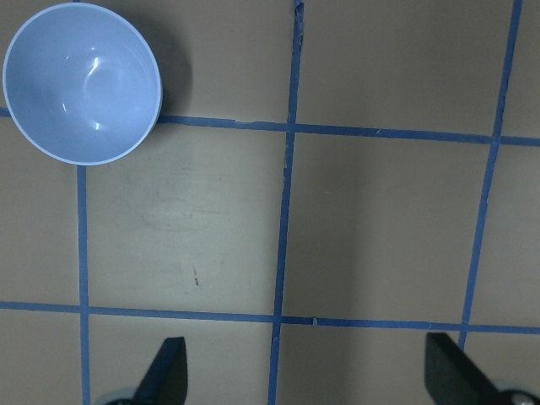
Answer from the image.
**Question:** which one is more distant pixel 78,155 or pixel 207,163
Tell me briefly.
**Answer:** Pixel 207,163 is the farther one.

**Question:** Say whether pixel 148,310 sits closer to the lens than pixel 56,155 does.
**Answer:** Nope.

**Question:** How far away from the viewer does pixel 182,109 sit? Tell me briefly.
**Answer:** 44.5 centimetres.

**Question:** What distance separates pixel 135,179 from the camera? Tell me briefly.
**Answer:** Somewhere near 45.9 centimetres.

